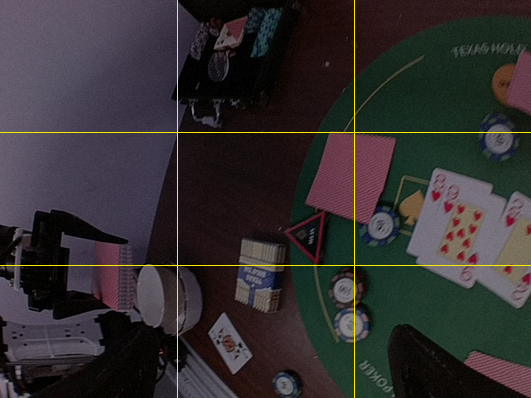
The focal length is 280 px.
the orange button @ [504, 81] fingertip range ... 31 centimeters
